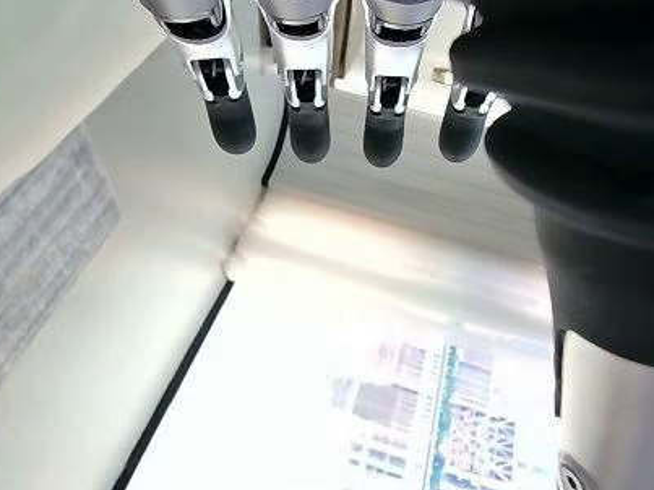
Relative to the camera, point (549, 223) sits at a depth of 7.2 cm.
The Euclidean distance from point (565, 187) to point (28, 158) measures 47.7 cm.
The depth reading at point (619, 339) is 7.2 cm.
